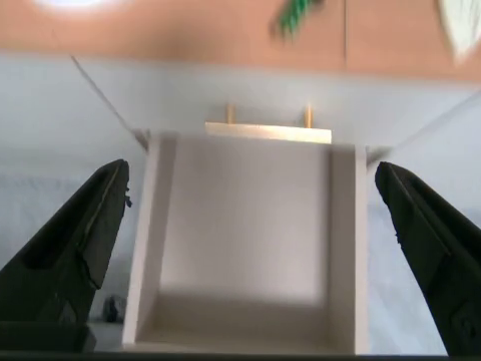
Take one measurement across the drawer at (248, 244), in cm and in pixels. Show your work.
Actual size ~ 35.2 cm
Edges: (136, 242), (366, 247)
Size in the image = sqrt((366 - 136)**2 + (247 - 242)**2) = 230 px
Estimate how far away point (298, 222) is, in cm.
60.8
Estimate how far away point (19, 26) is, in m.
0.27
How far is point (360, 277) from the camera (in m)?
0.46
